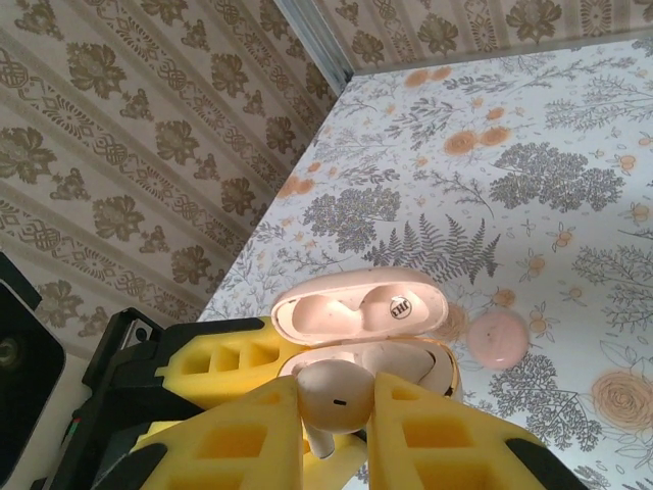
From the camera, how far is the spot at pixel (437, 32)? That's 619 mm.
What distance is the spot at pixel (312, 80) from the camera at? 761 mm or so.
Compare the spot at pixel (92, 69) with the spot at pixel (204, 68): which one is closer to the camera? The spot at pixel (92, 69), by the look of it.
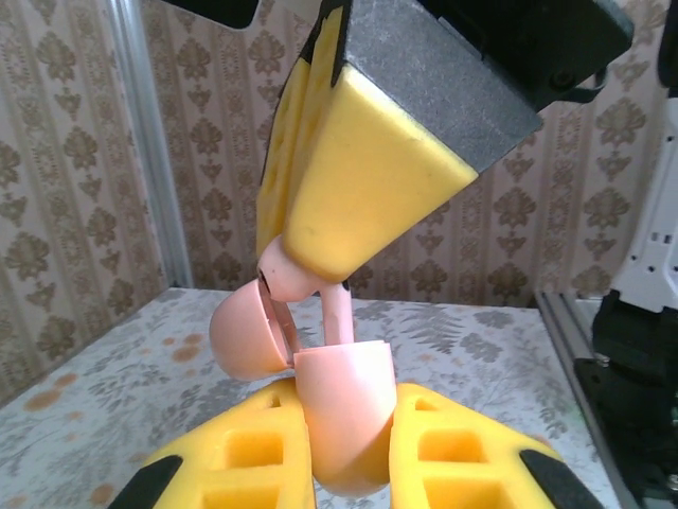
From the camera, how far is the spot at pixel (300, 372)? That's 80 mm.
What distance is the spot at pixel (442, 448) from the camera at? 71 mm or so.
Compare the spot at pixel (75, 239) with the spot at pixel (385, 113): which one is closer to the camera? The spot at pixel (385, 113), by the look of it.
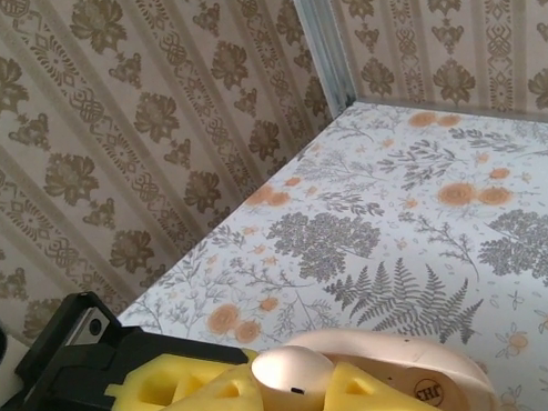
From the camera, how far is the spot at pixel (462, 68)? That's 625 mm.
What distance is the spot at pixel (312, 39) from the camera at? 751 mm or so.
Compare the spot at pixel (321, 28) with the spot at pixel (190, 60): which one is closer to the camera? The spot at pixel (190, 60), by the look of it.
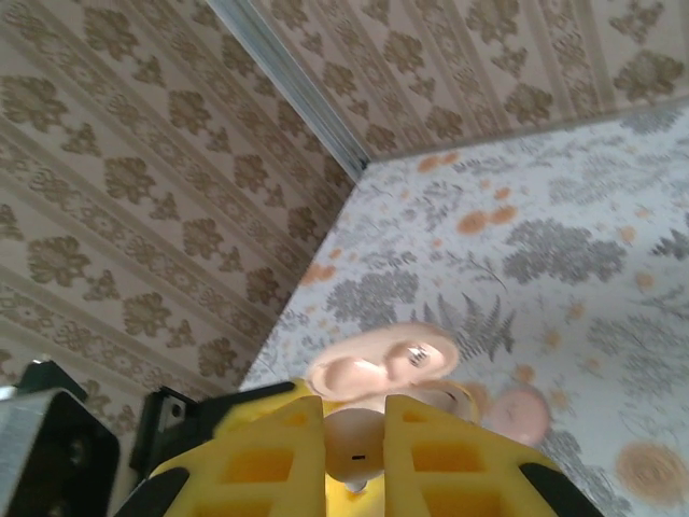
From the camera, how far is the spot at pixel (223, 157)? That's 686 mm.
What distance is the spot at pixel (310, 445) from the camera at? 70 mm or so.
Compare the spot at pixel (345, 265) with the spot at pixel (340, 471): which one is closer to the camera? The spot at pixel (340, 471), by the look of it.
